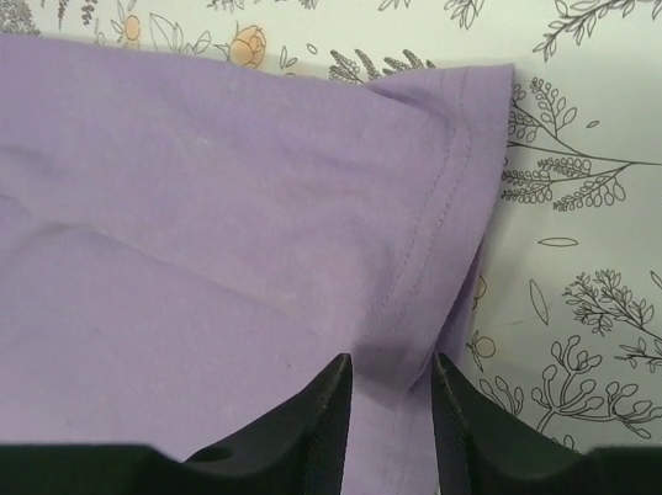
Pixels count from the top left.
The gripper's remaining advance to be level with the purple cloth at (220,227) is 68 mm.
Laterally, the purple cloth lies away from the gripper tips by 70 mm left.
